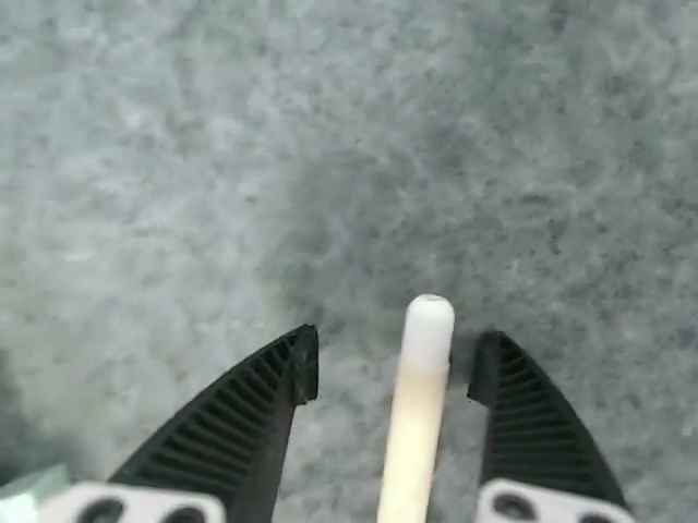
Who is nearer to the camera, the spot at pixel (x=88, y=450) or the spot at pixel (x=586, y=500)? the spot at pixel (x=586, y=500)
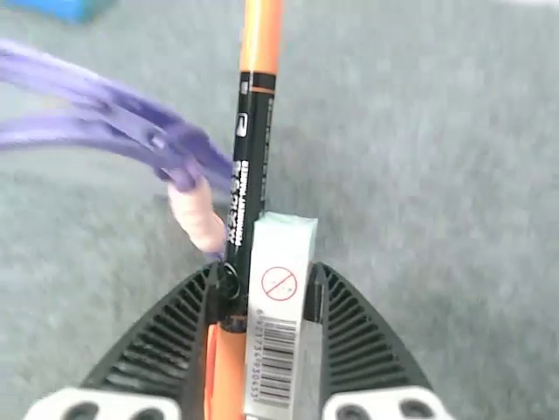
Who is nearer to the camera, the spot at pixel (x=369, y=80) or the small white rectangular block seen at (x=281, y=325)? the small white rectangular block seen at (x=281, y=325)
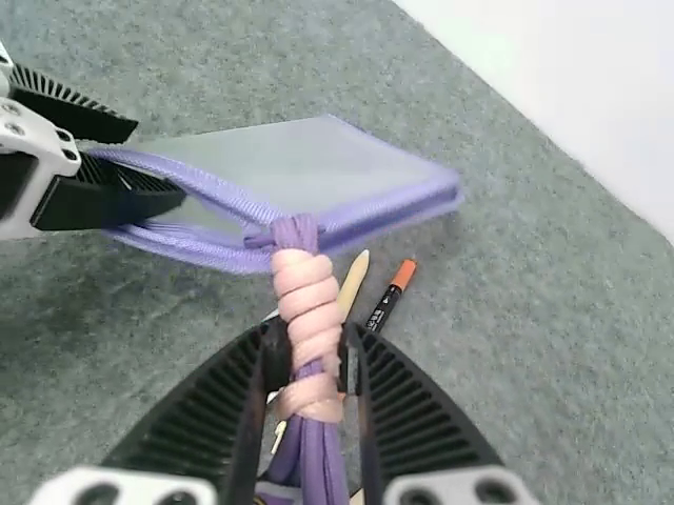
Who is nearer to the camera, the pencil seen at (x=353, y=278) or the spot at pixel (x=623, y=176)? the pencil seen at (x=353, y=278)
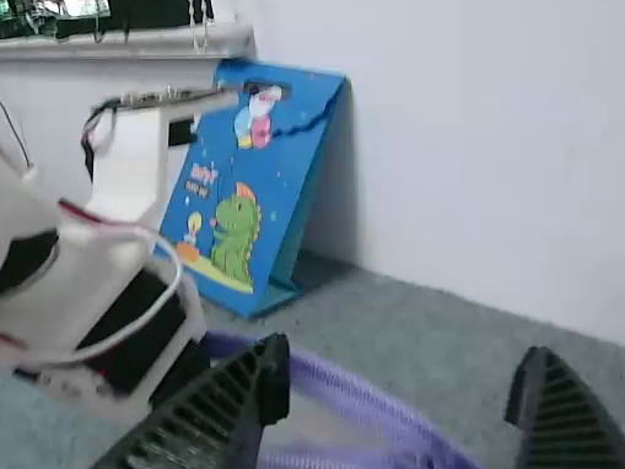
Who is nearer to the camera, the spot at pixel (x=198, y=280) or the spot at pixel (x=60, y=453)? the spot at pixel (x=60, y=453)
